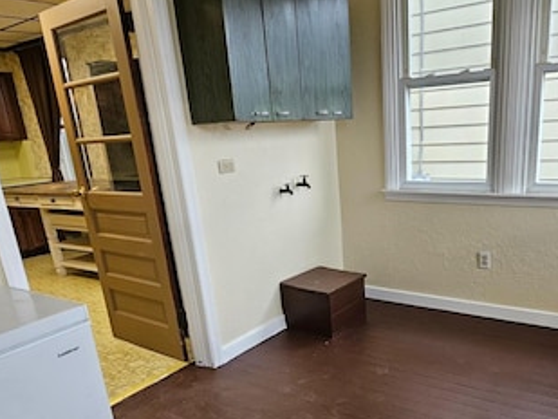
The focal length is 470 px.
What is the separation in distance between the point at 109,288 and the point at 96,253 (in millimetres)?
241

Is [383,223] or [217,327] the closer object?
[217,327]

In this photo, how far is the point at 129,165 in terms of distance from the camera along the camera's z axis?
3.05 metres

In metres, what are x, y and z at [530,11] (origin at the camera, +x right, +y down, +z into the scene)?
(1.49, -1.14, 2.79)

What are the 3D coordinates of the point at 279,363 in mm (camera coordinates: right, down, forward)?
(12, 958, 2833)

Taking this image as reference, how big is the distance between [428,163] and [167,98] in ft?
5.97

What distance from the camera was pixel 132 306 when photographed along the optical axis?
10.7 ft

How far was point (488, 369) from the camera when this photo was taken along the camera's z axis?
2.44 m

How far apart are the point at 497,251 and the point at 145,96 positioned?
236 cm

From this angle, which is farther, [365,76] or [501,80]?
[365,76]

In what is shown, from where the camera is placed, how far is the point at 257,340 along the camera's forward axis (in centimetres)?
316

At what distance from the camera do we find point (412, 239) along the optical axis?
3.49 m

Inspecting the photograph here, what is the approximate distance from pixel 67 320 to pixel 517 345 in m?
2.45

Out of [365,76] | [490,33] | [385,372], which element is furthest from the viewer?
[365,76]

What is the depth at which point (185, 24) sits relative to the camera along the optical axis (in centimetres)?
276

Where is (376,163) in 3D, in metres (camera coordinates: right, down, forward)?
(0.76, -0.33, 3.61)

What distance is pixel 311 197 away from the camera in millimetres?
3615

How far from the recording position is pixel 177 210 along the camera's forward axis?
280 cm

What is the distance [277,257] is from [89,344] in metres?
1.79

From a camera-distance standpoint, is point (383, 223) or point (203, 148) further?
point (383, 223)

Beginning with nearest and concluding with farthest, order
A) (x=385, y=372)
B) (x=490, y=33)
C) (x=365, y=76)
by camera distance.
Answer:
(x=385, y=372), (x=490, y=33), (x=365, y=76)

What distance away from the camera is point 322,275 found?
3.48m

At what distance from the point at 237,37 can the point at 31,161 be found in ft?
16.3
